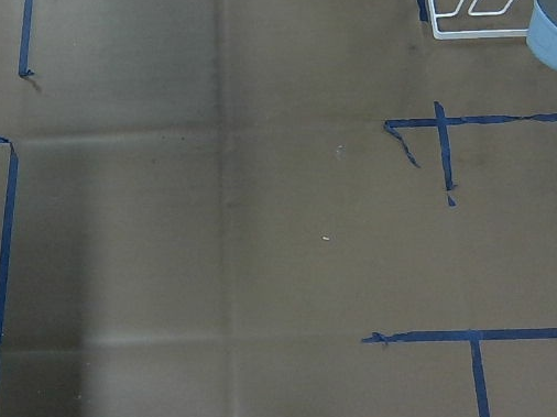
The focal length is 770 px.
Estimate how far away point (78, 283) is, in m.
0.821
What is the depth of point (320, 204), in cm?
84.1
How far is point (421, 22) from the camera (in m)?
0.931
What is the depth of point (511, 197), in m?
0.834
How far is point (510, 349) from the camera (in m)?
0.770
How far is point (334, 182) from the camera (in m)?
0.853
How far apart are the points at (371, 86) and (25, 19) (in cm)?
43.3
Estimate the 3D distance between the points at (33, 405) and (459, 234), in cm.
47.6
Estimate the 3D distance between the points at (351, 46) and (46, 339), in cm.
48.0
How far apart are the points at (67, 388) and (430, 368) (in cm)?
36.5
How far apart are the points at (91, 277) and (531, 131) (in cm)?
51.4
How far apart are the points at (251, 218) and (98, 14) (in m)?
0.327
